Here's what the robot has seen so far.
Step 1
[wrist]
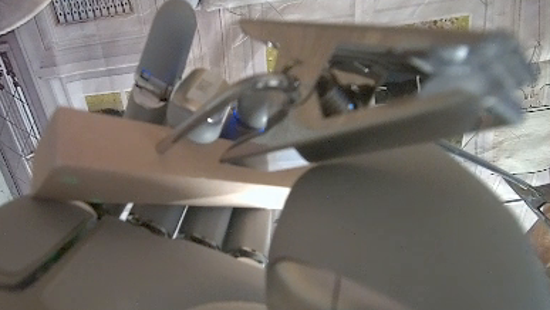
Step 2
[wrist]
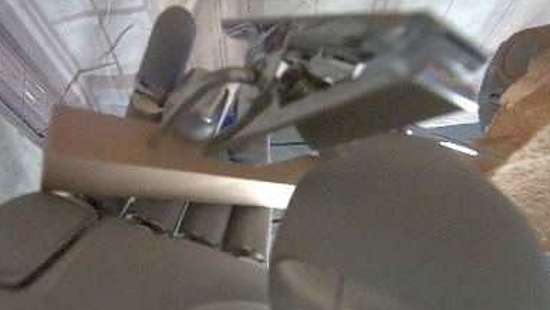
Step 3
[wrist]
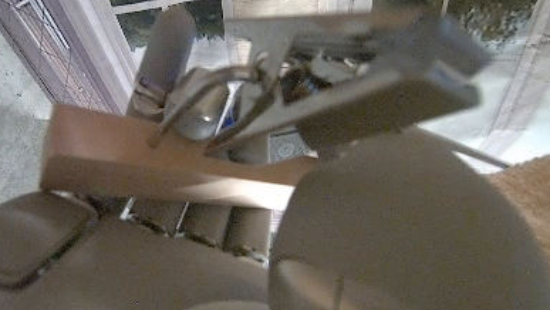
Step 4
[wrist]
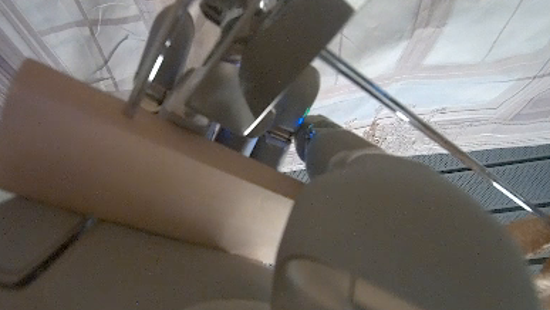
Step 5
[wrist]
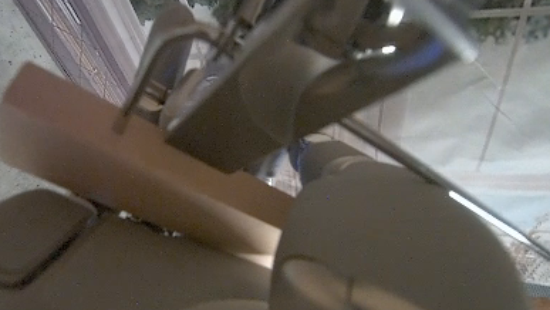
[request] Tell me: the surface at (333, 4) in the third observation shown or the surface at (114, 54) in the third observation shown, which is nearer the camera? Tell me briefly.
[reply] That's the surface at (333, 4) in the third observation shown.
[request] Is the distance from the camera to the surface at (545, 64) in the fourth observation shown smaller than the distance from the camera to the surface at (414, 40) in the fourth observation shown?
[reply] no
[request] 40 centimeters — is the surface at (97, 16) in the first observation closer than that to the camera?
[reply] no
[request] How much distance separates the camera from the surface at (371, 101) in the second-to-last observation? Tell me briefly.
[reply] 56 centimeters or so.
